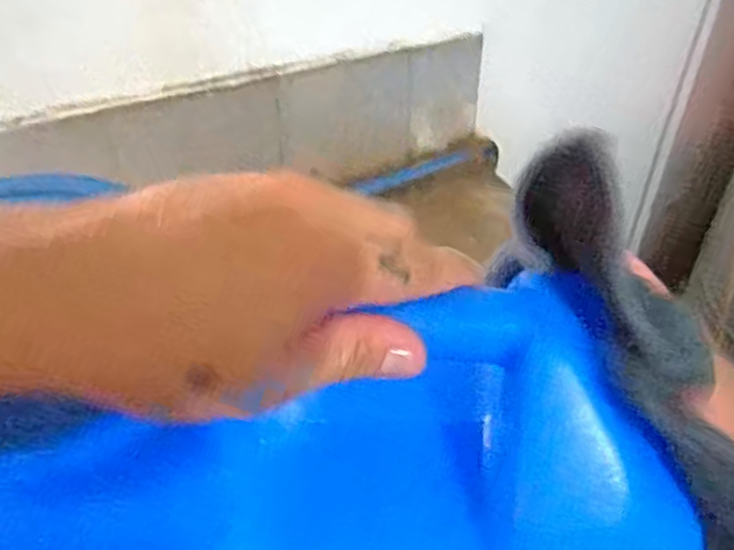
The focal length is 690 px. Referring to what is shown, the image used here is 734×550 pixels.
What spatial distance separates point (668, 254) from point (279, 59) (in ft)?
3.59

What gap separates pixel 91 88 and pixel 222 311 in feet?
2.24

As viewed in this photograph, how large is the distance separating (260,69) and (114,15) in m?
0.17

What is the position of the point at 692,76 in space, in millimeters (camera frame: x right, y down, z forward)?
(657, -401, 1343)

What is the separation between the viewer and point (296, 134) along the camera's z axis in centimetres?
94.0

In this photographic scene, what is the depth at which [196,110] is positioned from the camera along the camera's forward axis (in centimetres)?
86.3

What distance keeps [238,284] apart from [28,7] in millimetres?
653

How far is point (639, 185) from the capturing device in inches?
59.56

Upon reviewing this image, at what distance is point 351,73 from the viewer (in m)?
0.94

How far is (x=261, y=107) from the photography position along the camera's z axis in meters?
0.90

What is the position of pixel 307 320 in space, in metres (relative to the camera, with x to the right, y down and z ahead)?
(-0.017, 0.014, 0.214)

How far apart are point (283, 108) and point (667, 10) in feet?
2.68

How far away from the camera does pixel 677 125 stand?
1418mm

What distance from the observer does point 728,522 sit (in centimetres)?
23.4

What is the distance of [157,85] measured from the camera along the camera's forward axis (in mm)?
829

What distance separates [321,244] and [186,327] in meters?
0.04

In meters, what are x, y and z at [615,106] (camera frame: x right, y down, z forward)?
(0.520, -0.352, 1.409)

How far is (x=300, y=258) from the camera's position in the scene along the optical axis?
0.21 metres
